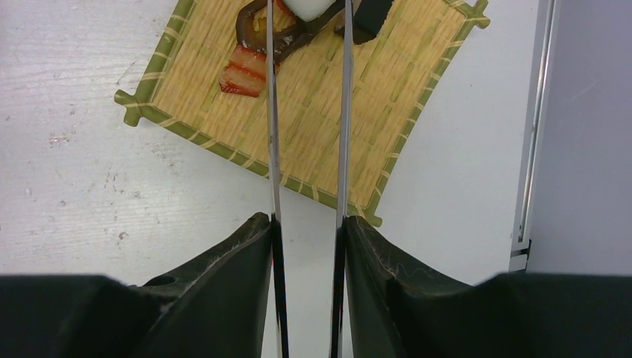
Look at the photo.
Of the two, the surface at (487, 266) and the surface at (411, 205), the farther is the surface at (487, 266).
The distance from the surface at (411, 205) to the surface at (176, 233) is 22.1 centimeters.
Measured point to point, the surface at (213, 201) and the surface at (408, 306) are 23.7 centimeters apart.
